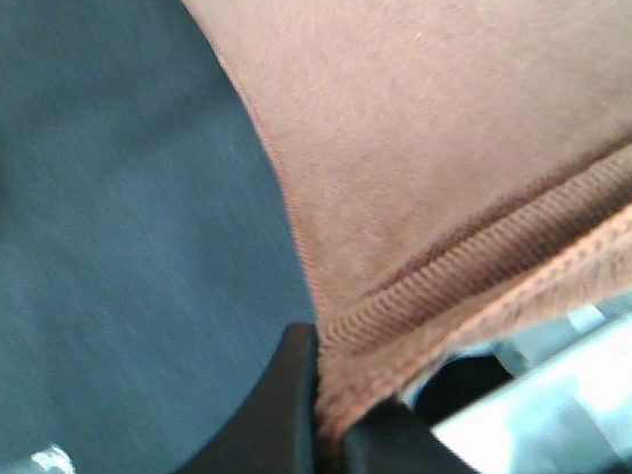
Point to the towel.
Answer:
[467, 141]

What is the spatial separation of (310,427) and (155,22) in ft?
1.174

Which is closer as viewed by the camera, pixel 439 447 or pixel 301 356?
pixel 439 447

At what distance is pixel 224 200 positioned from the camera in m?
0.383

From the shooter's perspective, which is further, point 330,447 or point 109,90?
point 109,90

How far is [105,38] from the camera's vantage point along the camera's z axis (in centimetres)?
37.5

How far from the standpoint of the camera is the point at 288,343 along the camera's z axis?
0.106 meters

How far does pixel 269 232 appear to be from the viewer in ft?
1.266

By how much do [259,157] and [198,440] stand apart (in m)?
0.195

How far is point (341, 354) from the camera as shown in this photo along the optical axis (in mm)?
102

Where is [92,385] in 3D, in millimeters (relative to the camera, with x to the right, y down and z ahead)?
(-146, 97, 375)

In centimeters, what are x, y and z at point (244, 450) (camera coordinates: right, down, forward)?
(-0.9, 2.7, 7.3)

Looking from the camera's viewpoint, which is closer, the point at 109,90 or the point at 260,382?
the point at 260,382

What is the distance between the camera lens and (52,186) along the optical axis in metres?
0.372

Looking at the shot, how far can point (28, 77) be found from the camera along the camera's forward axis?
37.0 centimetres

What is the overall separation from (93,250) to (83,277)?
0.019 metres

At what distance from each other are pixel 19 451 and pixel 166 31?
29.2 cm

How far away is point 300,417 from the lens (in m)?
0.082
